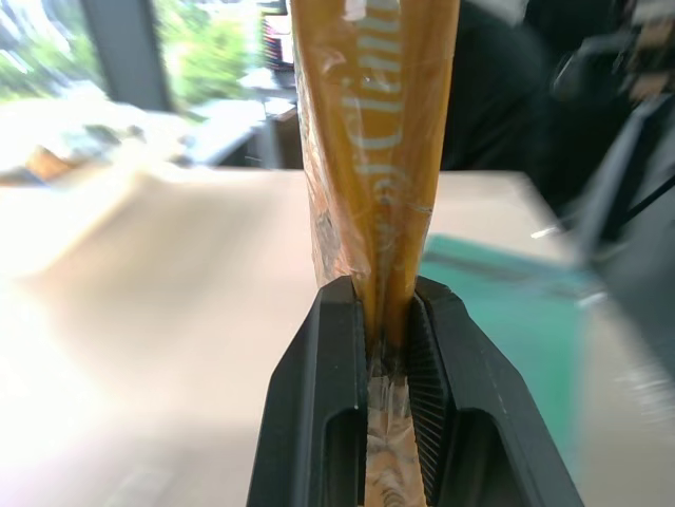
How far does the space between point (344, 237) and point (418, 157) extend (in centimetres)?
1.9

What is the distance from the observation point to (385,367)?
0.270ft

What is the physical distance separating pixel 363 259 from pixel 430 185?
0.058 ft

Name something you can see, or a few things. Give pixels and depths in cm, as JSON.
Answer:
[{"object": "wrapped book", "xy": [374, 158], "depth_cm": 6.9}]

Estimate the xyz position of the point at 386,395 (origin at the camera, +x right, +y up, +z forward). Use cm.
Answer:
(1.0, -2.9, 8.6)

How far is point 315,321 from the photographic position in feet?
0.236

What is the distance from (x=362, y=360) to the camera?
64mm

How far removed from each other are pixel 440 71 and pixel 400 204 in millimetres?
22

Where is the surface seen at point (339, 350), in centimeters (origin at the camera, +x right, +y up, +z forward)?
(0.0, -1.5, 6.6)

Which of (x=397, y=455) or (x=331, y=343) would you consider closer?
(x=331, y=343)

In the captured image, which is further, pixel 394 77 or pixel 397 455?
pixel 397 455

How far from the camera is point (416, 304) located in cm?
7.6

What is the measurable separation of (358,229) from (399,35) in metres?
0.032

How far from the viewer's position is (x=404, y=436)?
93 mm

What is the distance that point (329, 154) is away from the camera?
0.231ft

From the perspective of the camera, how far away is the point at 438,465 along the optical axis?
64 mm

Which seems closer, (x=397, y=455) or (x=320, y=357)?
(x=320, y=357)

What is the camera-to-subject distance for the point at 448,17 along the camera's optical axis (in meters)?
0.064
